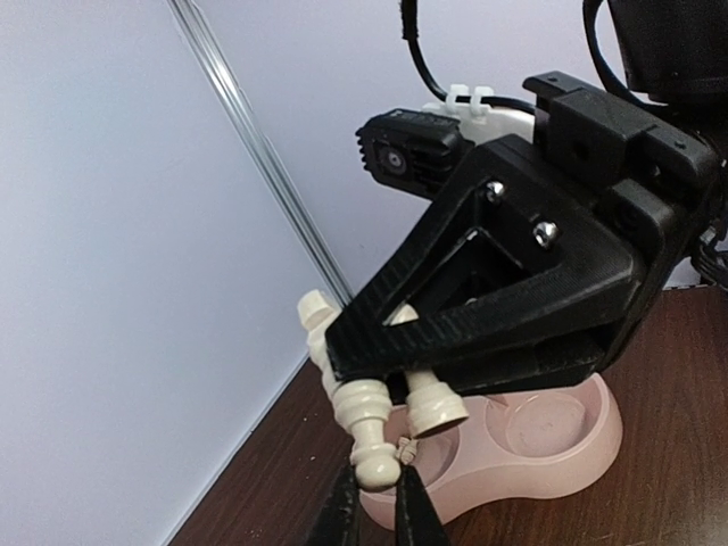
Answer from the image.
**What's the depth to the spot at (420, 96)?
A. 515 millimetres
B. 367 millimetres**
A

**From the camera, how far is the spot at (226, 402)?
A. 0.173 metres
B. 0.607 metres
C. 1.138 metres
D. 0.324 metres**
B

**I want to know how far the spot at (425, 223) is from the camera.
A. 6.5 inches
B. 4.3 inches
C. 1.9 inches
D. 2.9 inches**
B

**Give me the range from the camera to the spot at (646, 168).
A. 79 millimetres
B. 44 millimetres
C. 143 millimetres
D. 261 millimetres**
A

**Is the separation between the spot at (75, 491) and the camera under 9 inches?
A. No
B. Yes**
A

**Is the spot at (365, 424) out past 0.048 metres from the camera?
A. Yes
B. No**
A

